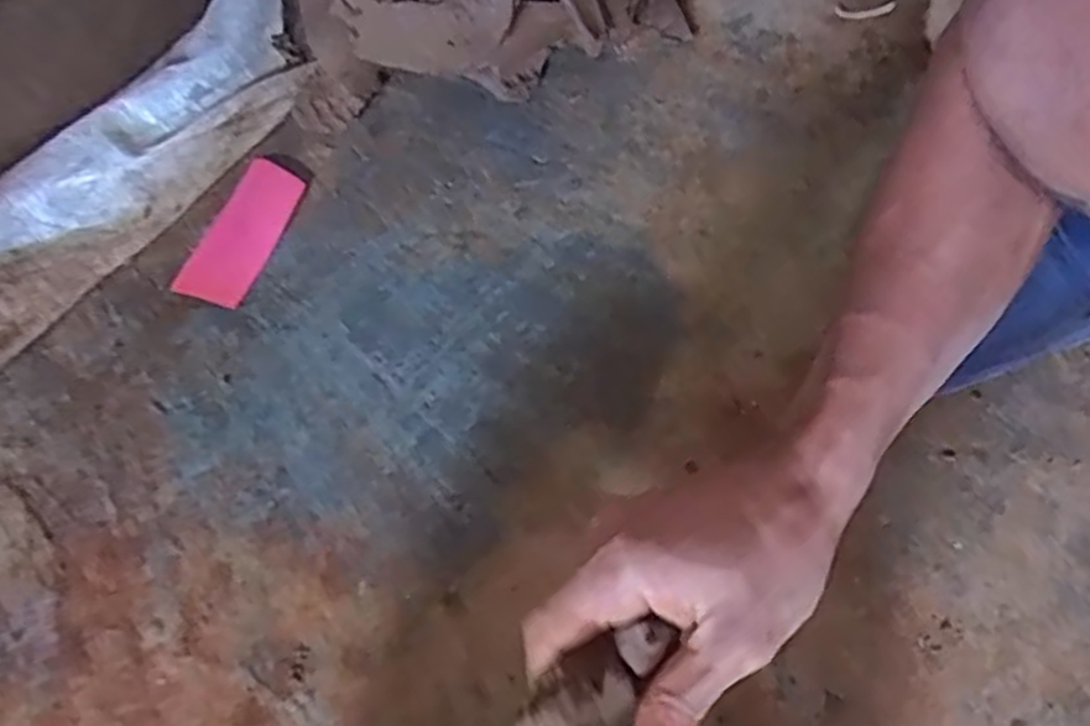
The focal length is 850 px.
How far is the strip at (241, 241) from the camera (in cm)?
57.1
